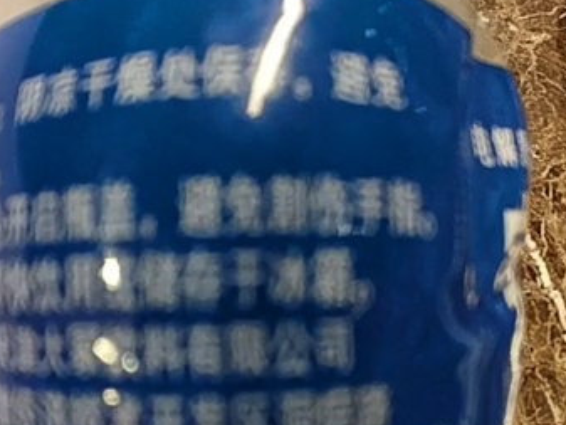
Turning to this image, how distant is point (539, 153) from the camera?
34.0 centimetres

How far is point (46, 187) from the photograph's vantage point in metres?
0.05

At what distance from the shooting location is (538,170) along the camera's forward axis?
334 mm

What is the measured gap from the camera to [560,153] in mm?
334

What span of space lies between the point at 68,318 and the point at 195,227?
14mm

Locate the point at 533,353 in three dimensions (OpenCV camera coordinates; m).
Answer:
(0.127, 0.069, 0.267)

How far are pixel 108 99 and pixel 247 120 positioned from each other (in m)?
0.01

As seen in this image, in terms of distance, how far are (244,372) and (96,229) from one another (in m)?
0.02

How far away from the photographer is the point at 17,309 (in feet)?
0.16

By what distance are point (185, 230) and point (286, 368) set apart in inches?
0.55

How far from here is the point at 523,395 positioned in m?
0.26

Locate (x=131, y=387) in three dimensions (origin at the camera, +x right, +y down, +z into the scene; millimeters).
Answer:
(-13, 14, 45)

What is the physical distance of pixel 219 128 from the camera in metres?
0.04

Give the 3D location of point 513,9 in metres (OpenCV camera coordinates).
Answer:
(0.190, -0.174, 0.438)

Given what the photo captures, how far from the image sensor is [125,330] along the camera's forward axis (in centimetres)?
4.5

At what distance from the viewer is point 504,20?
0.43m
